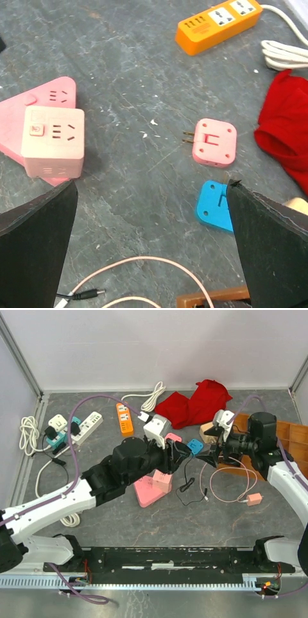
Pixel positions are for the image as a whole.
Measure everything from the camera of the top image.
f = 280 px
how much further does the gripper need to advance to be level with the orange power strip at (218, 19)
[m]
0.378
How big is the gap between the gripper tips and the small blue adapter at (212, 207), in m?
0.211
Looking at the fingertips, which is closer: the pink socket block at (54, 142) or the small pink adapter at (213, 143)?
pink socket block
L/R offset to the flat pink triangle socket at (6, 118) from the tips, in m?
0.176 to the left
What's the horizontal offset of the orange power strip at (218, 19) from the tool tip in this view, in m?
0.107 to the right
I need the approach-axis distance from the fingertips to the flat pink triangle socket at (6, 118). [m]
0.161
